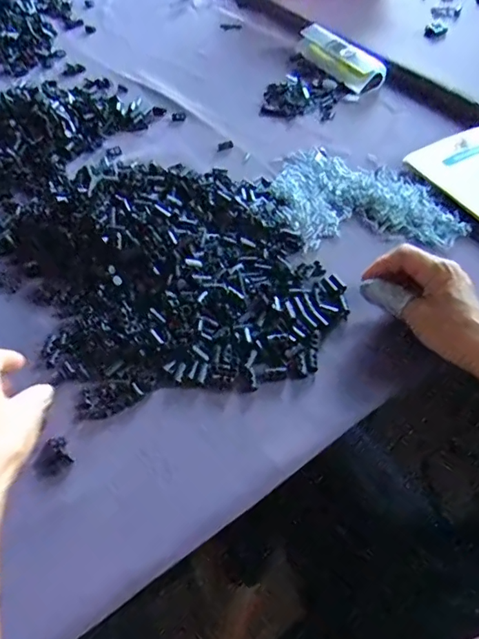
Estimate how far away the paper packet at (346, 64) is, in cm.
70.9
